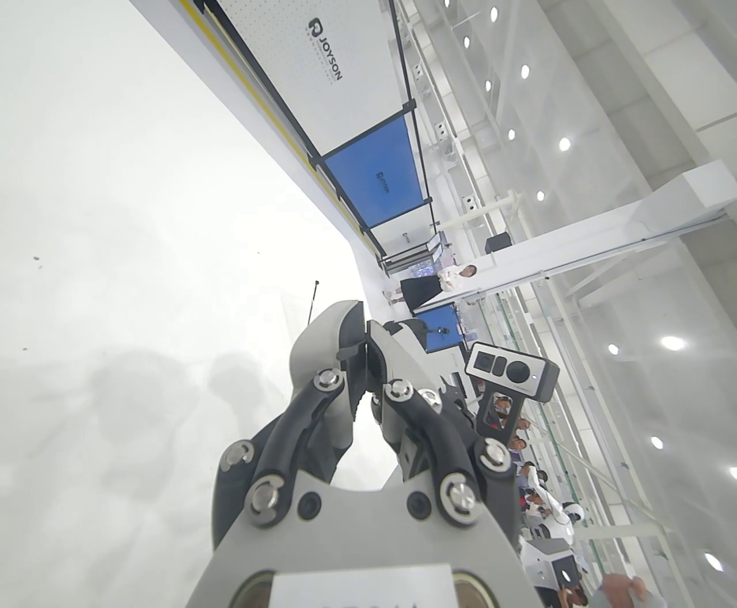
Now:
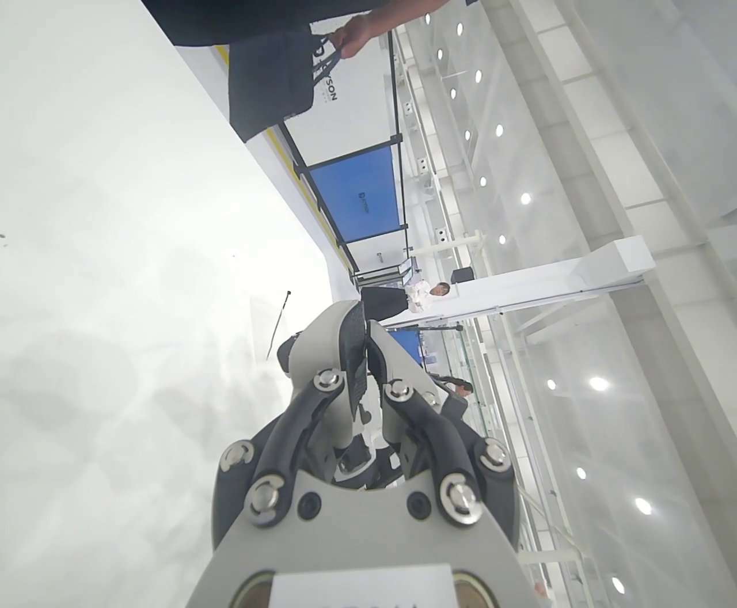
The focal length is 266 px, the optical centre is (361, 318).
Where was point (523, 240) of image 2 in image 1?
[565, 192]
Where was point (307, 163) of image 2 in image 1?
[321, 153]
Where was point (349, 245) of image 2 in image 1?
[373, 230]
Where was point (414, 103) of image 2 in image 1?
[424, 64]
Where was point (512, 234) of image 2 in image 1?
[551, 188]
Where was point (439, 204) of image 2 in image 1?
[464, 169]
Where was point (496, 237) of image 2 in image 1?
[533, 194]
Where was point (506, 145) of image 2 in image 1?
[535, 86]
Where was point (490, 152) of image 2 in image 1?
[516, 99]
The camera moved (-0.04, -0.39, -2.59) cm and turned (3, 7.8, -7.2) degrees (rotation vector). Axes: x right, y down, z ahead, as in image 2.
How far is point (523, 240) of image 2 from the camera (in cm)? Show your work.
In image 1: (565, 192)
Lens distortion: small
Corrected for the turn = (565, 192) rotated by (-3, -7.8, 7.2) degrees = (521, 240)
Shift in x = 521 - 523 = -2 px, too small to triangulate
Depth by eye: about 336.7 cm
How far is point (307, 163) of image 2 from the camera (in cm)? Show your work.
In image 1: (321, 153)
Lens distortion: small
Corrected for the turn = (321, 153) rotated by (-3, -7.8, 7.2) degrees = (305, 162)
Shift in x = 305 - 307 = -2 px, too small to triangulate
Depth by eye: about 223.5 cm
